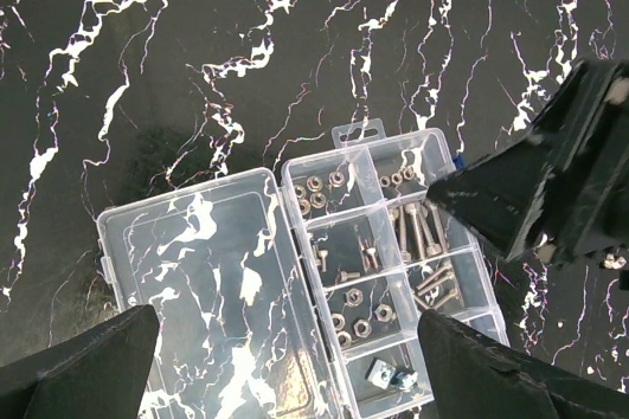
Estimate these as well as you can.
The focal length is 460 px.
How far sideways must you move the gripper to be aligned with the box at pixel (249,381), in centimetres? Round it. 3 cm to the left
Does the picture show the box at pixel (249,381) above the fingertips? no
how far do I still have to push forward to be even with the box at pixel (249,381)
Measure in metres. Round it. 0.08 m
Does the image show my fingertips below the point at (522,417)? no
